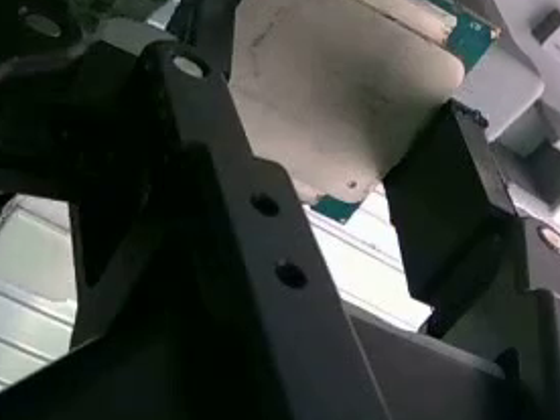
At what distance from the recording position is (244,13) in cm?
13.8

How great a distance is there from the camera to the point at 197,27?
0.126 meters

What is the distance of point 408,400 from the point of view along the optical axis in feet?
0.280

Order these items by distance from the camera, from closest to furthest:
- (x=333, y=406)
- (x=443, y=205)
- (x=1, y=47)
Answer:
(x=333, y=406)
(x=1, y=47)
(x=443, y=205)

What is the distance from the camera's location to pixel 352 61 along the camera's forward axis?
0.144 metres

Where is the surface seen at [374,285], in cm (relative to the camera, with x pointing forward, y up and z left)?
(50.8, -4.5, -5.8)

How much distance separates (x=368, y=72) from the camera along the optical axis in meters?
0.145

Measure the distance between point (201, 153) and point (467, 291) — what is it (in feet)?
0.183

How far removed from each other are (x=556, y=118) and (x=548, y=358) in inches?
13.26

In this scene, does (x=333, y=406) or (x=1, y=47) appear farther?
(x=1, y=47)

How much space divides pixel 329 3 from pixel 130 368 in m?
0.083

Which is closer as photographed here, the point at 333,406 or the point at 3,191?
the point at 333,406

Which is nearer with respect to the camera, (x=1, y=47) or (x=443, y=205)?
(x=1, y=47)

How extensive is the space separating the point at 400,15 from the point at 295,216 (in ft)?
0.209

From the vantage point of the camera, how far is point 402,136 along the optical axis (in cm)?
15.4

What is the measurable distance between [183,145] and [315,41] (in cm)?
5.7

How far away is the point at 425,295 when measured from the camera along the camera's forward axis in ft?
0.453

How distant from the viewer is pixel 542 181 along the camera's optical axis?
42.3 cm

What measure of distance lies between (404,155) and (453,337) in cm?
4.6

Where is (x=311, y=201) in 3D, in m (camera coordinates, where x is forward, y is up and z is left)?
(0.165, 0.002, -0.006)

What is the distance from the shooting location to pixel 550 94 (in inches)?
16.20

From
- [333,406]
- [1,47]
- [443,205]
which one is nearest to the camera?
[333,406]

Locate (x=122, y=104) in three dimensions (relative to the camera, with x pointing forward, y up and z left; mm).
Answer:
(109, 15, 22)
